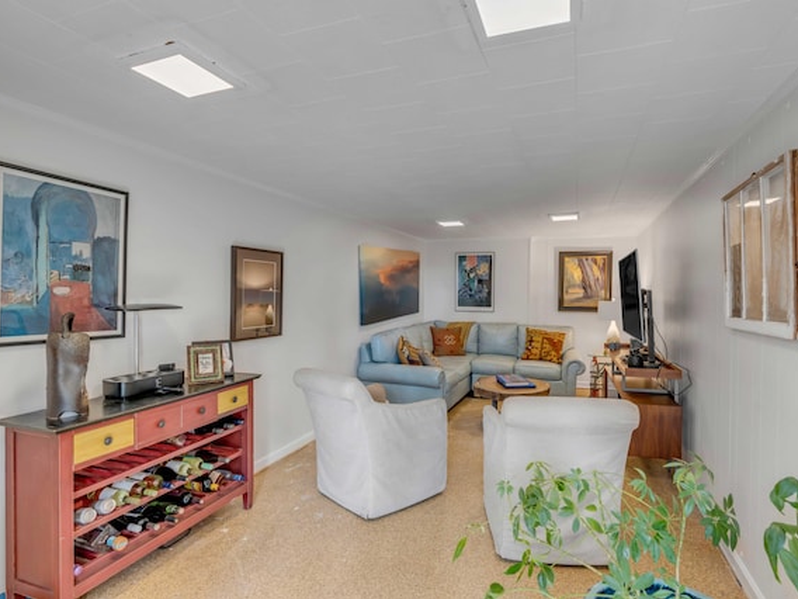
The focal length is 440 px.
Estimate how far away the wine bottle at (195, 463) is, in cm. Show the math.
Endpoints: (181, 459), (213, 467)
Physical size ~ 19.0 cm
Size in pixels = sqrt((213 - 181)**2 + (467 - 459)**2) = 33 px
Depth = focal length * physical size / size in pixels = 440 * 19.0 / 33 = 253.3 cm
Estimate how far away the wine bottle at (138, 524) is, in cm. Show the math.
Endpoints: (111, 525), (160, 521)
Physical size ~ 24.8 cm
Size in pixels = sqrt((160 - 111)**2 + (525 - 521)**2) = 49 px
Depth = focal length * physical size / size in pixels = 440 * 24.8 / 49 = 222.7 cm
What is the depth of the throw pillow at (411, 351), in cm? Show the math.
Endpoints: (403, 336), (412, 365)
Physical size ~ 34.2 cm
Size in pixels = sqrt((412 - 403)**2 + (365 - 336)**2) = 30 px
Depth = focal length * physical size / size in pixels = 440 * 34.2 / 30 = 501.6 cm
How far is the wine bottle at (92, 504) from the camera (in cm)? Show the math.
Endpoints: (74, 500), (116, 505)
Physical size ~ 19.9 cm
Size in pixels = sqrt((116 - 74)**2 + (505 - 500)**2) = 42 px
Depth = focal length * physical size / size in pixels = 440 * 19.9 / 42 = 208.5 cm
